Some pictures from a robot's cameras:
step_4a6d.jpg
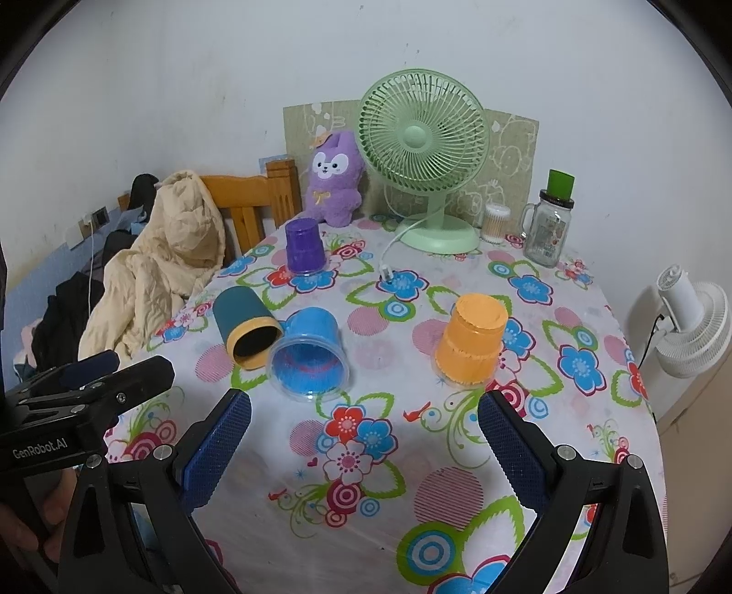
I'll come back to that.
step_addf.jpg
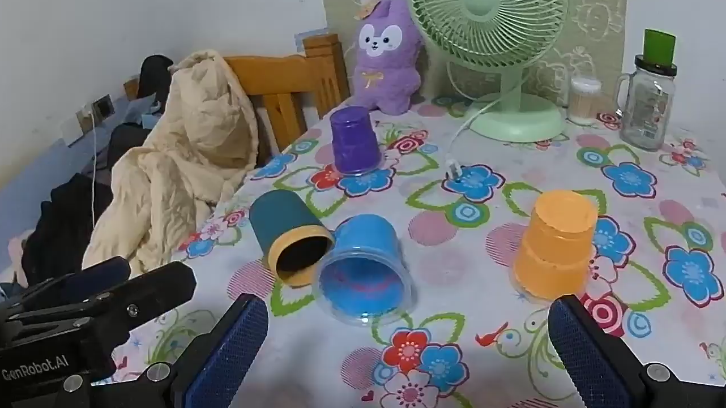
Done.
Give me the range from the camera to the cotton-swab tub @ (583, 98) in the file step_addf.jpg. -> 20.1 inches
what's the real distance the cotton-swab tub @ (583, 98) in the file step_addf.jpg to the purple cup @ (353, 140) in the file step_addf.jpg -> 15.0 inches
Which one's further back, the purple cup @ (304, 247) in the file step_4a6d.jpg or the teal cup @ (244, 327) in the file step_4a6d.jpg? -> the purple cup
